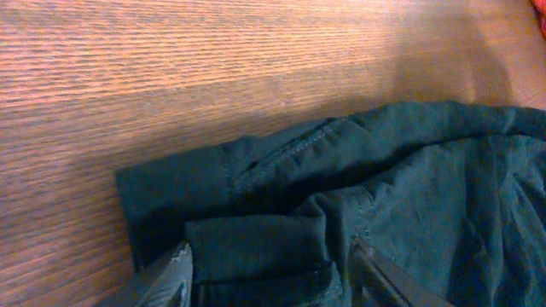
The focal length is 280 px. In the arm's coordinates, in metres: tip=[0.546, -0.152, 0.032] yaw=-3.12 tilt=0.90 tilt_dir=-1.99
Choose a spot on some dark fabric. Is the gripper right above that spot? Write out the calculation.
Dark fabric: at (412, 176)
Spot straight below the gripper: (260, 252)
Offset right in the image ≈ 0.097 m
Offset up in the image ≈ 0.042 m
Image right, in the arm's axes = (cos(yaw), sin(yaw)) = (cos(-3.12), sin(-3.12)) = (-1.000, -0.022)
Image up, in the arm's axes = (-sin(yaw), cos(yaw)) = (0.022, -1.000)
Move = offset right * image right + offset up * image up = 0.097 * (-1.000, -0.022) + 0.042 * (0.022, -1.000) = (-0.096, -0.044) m
Target = tip + move = (0.546, -0.152) + (-0.096, -0.044) = (0.450, -0.196) m
Distance to move = sqrt((-0.096)^2 + (-0.044)^2) = 0.106 m
Lined up (within 0.02 m)? 0.106 >= 0.02, so no
